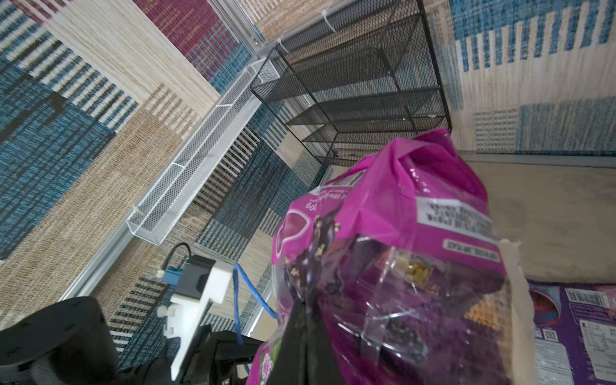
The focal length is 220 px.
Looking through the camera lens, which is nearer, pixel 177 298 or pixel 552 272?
pixel 177 298

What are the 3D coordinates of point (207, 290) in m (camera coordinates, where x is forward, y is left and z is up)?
(0.203, 0.091, -0.088)

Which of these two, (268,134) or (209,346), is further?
(268,134)

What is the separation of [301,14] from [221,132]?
0.289 metres

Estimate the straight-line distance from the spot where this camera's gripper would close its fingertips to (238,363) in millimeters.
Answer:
165

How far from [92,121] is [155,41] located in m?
0.194

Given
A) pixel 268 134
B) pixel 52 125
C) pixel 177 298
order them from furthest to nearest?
1. pixel 268 134
2. pixel 52 125
3. pixel 177 298

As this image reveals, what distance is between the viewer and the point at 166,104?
0.476 meters

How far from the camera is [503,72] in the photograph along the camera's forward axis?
36.9cm

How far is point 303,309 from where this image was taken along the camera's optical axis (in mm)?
84

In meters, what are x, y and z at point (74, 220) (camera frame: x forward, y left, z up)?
(0.403, 0.429, -0.053)

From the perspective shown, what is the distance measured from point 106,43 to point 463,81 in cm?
67.0

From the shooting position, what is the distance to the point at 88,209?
0.414 m

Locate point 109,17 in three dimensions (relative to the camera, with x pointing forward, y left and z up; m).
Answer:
(0.397, 0.359, 0.296)

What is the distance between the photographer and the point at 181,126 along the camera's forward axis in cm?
50.1

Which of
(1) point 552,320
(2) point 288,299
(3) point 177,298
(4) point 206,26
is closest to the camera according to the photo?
(2) point 288,299

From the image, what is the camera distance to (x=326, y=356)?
2.51 inches

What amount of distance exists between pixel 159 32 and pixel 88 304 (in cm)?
49.5

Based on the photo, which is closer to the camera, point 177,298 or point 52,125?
point 177,298

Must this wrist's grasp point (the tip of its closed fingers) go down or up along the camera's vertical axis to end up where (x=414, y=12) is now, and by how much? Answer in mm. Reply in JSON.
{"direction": "up", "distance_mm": 293}

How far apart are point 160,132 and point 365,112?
19.41 inches

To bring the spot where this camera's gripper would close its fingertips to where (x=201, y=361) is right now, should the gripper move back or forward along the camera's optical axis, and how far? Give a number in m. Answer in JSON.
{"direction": "forward", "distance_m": 0.099}

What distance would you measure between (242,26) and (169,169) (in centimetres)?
36.8

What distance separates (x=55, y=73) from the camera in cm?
36.4

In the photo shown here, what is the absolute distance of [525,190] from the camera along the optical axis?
0.409 metres

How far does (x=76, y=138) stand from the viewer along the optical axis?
39.1cm

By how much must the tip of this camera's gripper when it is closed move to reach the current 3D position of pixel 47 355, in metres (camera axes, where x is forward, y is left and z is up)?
(0.050, 0.171, -0.053)
